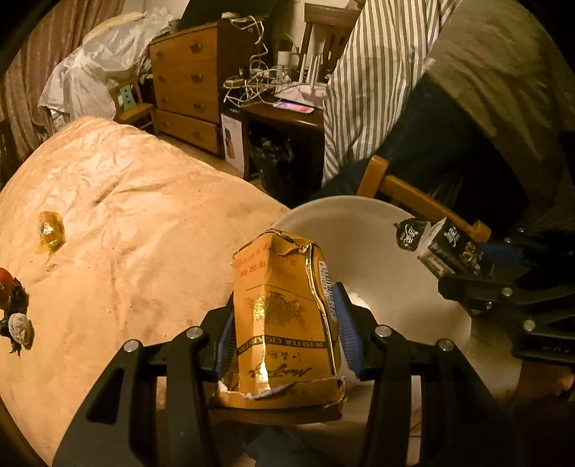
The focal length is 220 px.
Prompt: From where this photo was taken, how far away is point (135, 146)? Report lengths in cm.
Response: I'd say 38.1 cm.

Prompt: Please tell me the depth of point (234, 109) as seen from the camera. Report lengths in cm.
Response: The camera is 99.5 cm from point (234, 109).

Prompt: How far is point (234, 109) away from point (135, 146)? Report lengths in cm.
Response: Around 77.8 cm, point to point.

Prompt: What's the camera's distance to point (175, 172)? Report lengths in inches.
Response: 12.8 in from the camera.

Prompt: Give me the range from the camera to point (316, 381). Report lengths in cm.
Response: 7.1 cm, roughly.

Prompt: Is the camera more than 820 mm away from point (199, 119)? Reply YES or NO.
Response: YES

